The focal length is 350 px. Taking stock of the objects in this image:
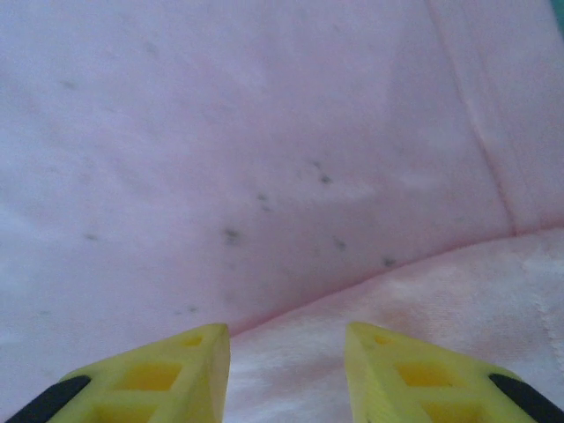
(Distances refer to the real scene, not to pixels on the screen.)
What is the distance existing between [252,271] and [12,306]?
100 millimetres

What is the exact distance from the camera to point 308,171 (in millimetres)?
96

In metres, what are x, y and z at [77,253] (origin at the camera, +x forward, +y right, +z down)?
(0.120, -0.073, 0.016)

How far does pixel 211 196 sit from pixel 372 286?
0.05m

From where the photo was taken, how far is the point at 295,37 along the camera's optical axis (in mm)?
91

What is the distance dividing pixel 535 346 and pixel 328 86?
0.09m

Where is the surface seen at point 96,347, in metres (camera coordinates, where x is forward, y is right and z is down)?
(0.126, -0.070, 0.051)

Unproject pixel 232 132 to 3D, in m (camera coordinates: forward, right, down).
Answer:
(0.099, -0.015, -0.022)

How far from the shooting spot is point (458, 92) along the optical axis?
8.4 cm

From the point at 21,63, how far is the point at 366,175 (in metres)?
0.12

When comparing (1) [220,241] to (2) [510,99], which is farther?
(1) [220,241]

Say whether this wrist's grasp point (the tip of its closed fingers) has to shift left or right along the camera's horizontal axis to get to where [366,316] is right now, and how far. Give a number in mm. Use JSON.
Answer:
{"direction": "right", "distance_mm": 23}

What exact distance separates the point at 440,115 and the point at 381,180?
0.02 m

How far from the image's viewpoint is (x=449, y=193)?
8.8cm

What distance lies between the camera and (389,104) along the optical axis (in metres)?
0.09

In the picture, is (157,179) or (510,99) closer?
(510,99)

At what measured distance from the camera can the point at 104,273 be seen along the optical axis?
0.12 meters

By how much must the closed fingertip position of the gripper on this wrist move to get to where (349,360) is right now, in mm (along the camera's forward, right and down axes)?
(-5, 16, 4)

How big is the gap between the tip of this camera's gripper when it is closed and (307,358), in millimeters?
17

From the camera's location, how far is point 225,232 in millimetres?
104

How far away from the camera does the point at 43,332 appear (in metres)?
0.13

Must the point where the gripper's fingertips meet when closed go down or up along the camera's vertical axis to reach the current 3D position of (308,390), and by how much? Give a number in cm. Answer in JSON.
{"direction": "down", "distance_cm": 2.2}

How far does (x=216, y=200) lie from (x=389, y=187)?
0.164 ft

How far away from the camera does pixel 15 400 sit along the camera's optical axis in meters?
0.14

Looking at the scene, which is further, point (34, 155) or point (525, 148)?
point (34, 155)
